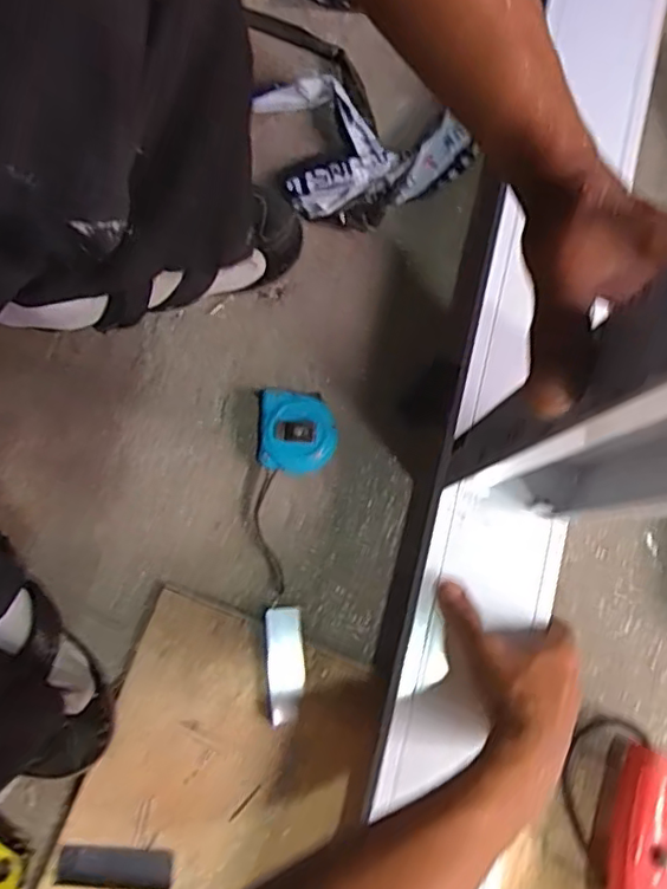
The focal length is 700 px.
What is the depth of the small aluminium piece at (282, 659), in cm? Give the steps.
Edges: (282, 606), (286, 724)
Physical span ≈ 10.0 cm
Apparent span = √((286 − 282)² + (724 − 606)²) = 118 px
Depth = focal length × physical span ÷ apparent span = 700 × 10.0 ÷ 118 = 59.3 cm
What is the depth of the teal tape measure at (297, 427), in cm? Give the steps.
Edges: (295, 391), (295, 475)
Physical span ≈ 7.4 cm
Apparent span = 475 − 391 = 84 px
Depth = focal length × physical span ÷ apparent span = 700 × 7.4 ÷ 84 = 61.7 cm
